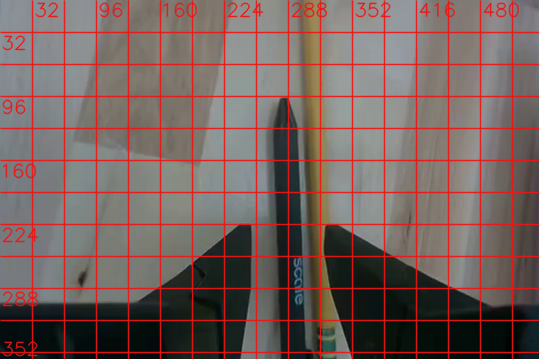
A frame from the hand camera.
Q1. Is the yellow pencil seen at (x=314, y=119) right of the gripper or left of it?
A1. Right.

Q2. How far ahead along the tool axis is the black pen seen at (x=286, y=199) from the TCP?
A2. About 1.8 centimetres.

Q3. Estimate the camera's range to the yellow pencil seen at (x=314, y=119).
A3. About 13.1 centimetres.

